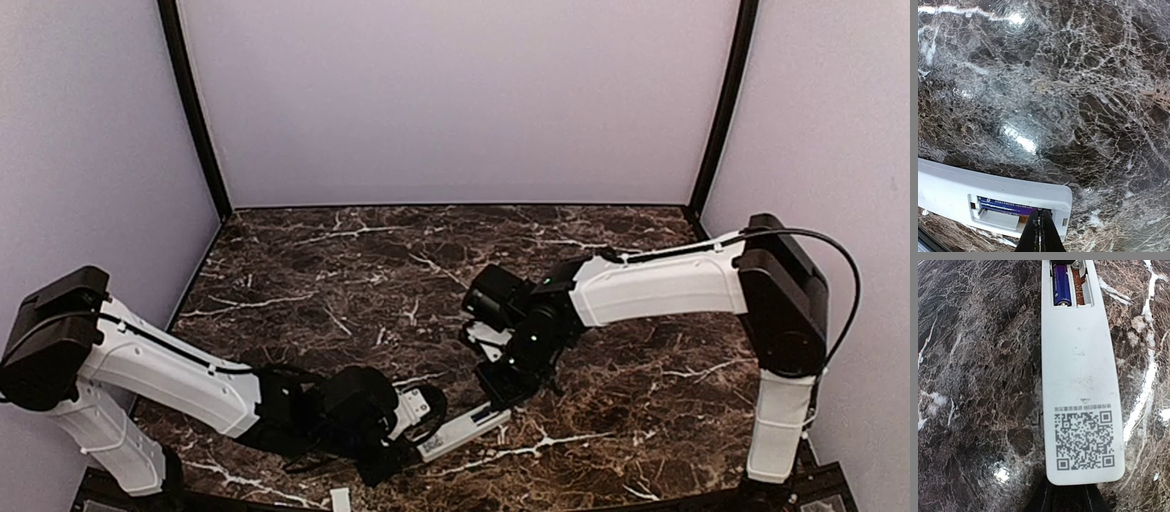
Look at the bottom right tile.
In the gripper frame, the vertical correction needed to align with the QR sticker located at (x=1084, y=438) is 0.036 m up.
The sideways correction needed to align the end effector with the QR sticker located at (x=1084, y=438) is 0.007 m to the right.
